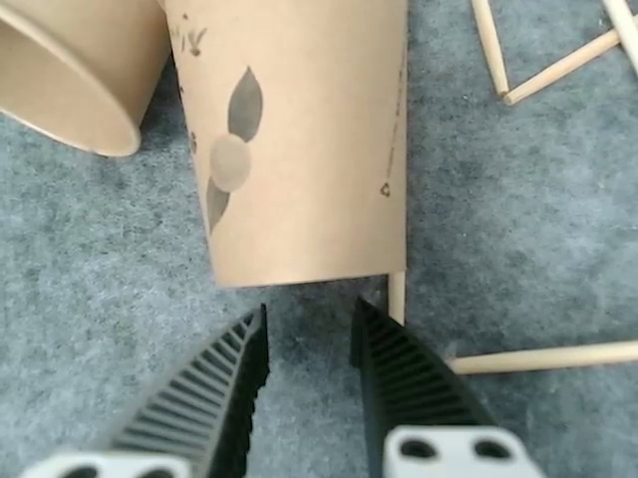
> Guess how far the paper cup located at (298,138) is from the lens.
0.091 metres
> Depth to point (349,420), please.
0.128 metres
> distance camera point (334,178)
0.092 metres
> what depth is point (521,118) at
0.130 metres
